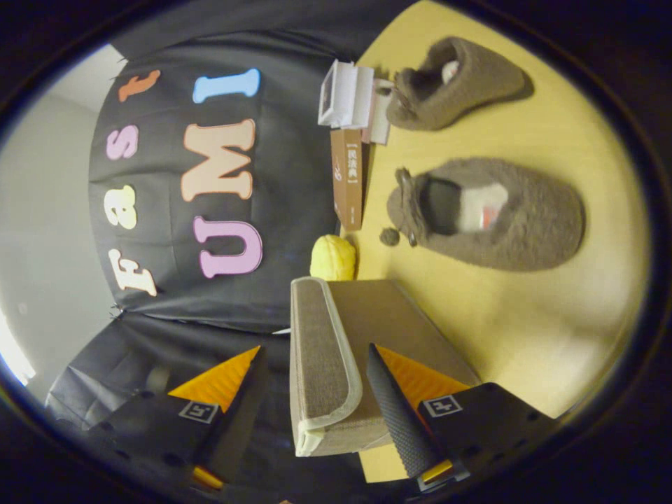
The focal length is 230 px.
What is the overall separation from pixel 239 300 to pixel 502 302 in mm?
1123

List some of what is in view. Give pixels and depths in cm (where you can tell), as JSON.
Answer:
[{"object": "brown book", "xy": [348, 178], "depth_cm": 50.1}, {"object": "yellow table", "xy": [537, 322]}, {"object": "storage box", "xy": [397, 318], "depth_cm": 26.1}]

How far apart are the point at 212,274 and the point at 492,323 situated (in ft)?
3.61

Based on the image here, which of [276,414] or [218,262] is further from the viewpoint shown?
[218,262]

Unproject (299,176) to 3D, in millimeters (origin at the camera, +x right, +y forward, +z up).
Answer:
(-140, 870, 348)

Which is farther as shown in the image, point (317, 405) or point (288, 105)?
point (288, 105)

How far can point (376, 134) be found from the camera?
40.4 cm

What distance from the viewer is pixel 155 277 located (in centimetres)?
93.7

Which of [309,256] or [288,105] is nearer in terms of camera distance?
[288,105]

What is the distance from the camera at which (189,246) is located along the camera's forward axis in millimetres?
913

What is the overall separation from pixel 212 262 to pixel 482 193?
1067 millimetres

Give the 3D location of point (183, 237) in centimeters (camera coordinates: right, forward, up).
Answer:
(-70.0, 88.9, 8.4)

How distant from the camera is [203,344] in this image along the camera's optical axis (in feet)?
2.88

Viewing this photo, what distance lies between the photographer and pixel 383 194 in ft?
1.46

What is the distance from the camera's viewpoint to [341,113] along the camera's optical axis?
1.337 ft

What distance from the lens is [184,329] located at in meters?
0.94

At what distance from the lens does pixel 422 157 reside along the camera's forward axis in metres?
0.30

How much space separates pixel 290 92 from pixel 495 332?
103.3 centimetres
